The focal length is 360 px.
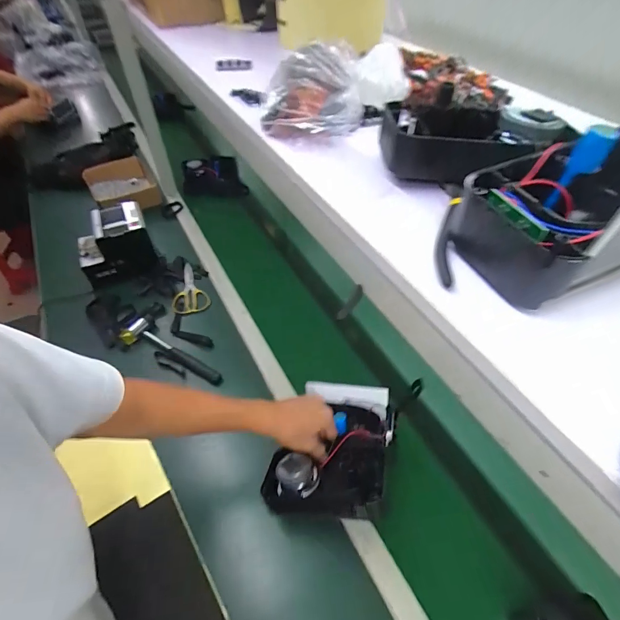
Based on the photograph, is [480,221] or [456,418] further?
[456,418]

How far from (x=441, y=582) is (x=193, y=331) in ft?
2.167

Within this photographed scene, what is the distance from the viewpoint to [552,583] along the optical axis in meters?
0.508

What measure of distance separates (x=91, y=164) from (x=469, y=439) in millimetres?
1429

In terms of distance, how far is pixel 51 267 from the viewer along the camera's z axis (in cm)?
132.5

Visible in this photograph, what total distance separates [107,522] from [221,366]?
33.6 centimetres

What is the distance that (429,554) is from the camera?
0.586m

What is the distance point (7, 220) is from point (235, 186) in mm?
966

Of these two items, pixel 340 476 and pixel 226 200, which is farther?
pixel 226 200

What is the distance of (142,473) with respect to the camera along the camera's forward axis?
2.020 feet

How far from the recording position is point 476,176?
0.810 ft

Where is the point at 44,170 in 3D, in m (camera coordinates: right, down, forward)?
(-0.930, -0.490, 1.258)

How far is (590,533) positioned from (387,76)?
0.396 meters

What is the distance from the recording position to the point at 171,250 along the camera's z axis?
105.1 centimetres

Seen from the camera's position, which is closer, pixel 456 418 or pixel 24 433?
pixel 24 433

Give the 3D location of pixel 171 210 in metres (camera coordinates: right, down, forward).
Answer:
(-0.446, -0.318, 1.153)

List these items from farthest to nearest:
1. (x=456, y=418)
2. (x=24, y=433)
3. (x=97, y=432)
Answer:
(x=456, y=418) → (x=97, y=432) → (x=24, y=433)

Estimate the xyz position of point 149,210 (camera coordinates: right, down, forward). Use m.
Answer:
(-0.529, -0.329, 1.185)

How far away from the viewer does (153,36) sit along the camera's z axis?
721 millimetres

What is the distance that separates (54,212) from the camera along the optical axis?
49.20 inches

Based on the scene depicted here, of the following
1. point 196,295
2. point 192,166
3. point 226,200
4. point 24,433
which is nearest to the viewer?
point 24,433

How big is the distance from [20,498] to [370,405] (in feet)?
1.553

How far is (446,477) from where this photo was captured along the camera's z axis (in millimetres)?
614
